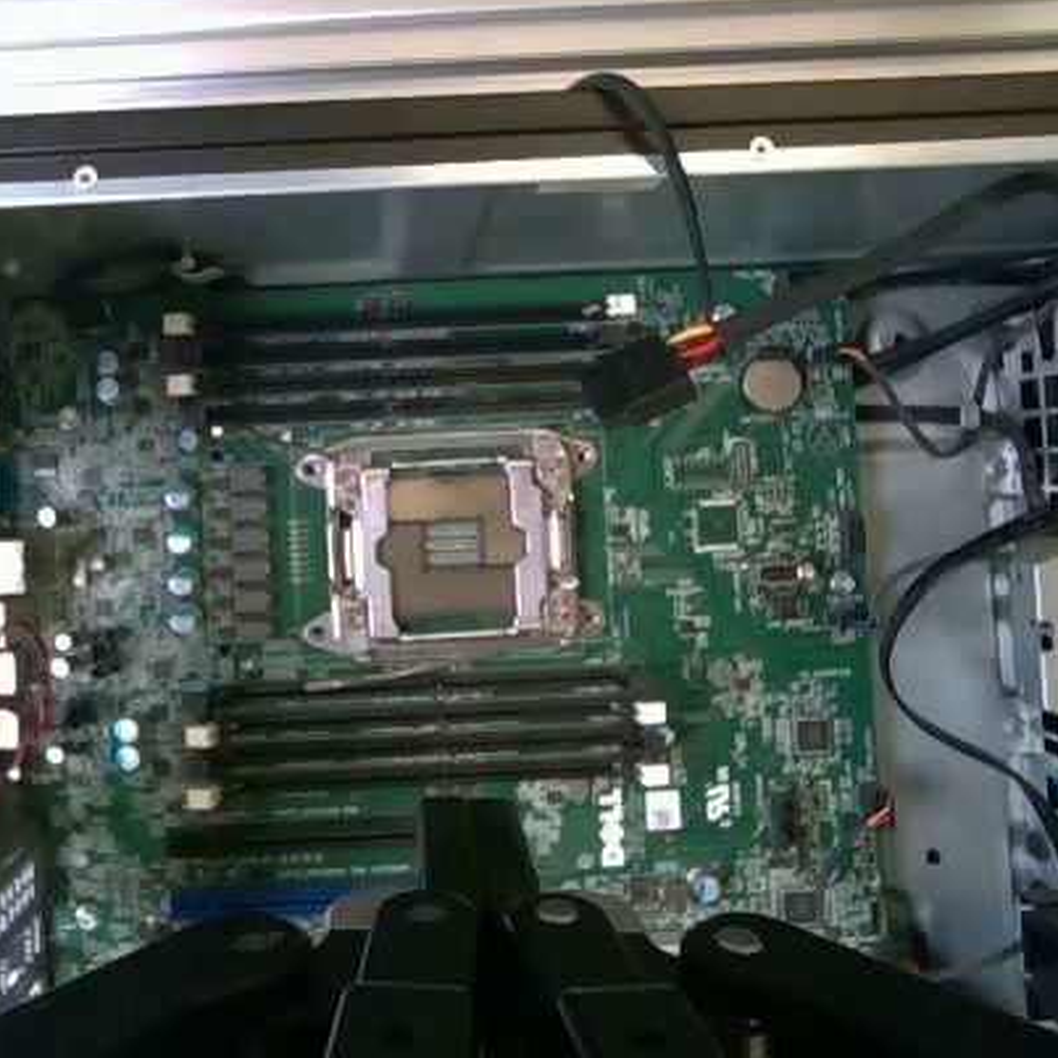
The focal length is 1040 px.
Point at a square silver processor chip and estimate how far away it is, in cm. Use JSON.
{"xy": [448, 525], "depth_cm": 35.6}
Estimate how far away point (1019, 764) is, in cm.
36.7
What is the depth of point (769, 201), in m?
0.243
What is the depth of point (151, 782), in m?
0.354
